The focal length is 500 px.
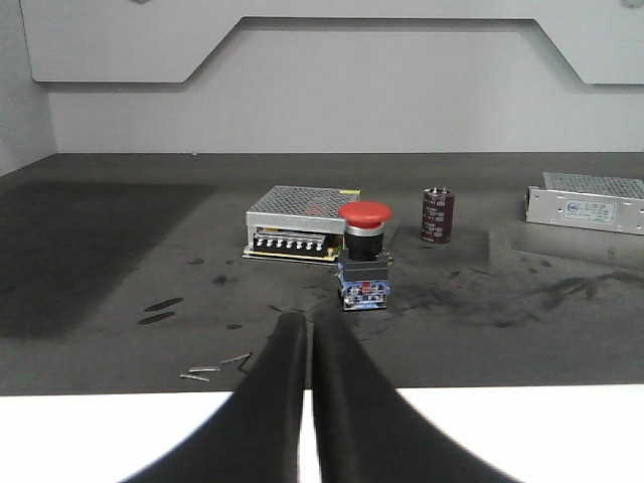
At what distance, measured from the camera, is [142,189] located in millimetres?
712

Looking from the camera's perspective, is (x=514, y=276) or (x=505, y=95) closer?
(x=514, y=276)

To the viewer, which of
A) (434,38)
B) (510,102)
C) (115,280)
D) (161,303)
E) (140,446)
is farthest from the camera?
(510,102)

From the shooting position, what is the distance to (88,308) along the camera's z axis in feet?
1.23

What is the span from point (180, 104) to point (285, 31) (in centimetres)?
22.8

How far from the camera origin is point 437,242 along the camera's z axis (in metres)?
0.52

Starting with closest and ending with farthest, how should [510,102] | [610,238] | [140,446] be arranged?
[140,446] < [610,238] < [510,102]

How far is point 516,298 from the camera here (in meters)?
0.40

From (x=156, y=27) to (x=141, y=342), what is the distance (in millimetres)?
663

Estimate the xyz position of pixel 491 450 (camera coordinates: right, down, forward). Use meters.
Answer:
(0.092, 0.117, 0.255)

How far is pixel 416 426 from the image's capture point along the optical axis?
0.209 ft

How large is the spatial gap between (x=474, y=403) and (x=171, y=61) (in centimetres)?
75.7

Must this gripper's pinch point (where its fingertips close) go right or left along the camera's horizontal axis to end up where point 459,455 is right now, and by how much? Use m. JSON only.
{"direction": "right", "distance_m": 0.018}

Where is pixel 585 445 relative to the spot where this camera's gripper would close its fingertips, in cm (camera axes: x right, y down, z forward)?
(12.0, 6.9, 10.0)

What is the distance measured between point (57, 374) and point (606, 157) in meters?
0.97

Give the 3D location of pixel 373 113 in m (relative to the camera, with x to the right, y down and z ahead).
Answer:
(0.116, -0.198, 0.918)

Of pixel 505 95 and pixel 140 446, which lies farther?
pixel 505 95

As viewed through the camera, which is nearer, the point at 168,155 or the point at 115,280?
the point at 115,280

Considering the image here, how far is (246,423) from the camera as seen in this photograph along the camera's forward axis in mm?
73

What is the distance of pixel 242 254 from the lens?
0.48m

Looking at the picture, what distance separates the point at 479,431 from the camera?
267 mm

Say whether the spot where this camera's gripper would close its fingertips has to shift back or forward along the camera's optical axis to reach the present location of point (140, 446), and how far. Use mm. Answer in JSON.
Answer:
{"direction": "forward", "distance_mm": 100}

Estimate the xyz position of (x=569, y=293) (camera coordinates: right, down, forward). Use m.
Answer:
(0.211, 0.060, 0.410)

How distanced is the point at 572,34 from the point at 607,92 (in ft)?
0.49

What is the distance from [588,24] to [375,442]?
1.01 meters

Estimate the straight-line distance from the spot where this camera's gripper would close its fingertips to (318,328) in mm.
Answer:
11

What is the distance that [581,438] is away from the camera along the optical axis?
22.4cm
